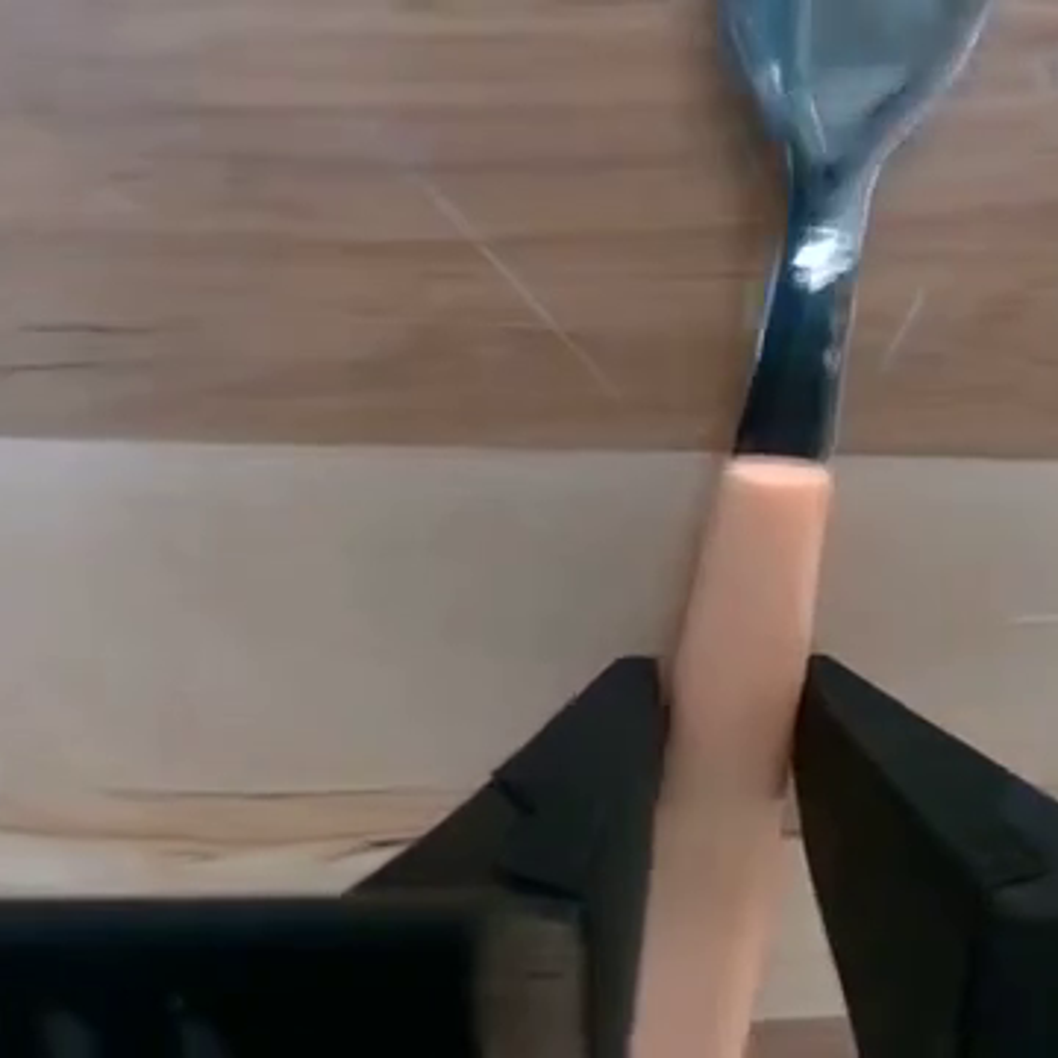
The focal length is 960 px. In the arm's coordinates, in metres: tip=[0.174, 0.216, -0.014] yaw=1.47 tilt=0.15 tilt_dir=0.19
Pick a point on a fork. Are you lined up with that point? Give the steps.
Fork: at (747, 636)
Spot straight below the gripper: (731, 695)
Error right in the image ~ 0.000 m
Error up in the image ~ 0.012 m
Image right, in the arm's axes = (cos(yaw), sin(yaw)) = (cos(1.47), sin(1.47)) = (0.101, 0.995)
Image up, in the arm's axes = (-sin(yaw), cos(yaw)) = (-0.995, 0.101)
Move = error right * image right + error up * image up = 0.000 * (0.101, 0.995) + 0.012 * (-0.995, 0.101) = (-0.012, 0.001) m
New position = tip + move = (0.174, 0.216) + (-0.012, 0.001) = (0.162, 0.217) m
Distance to move = sqrt((-0.012)**2 + 0.001**2) = 0.012 m
Lined up (within 0.02 m)? 0.012 < 0.02, so yes
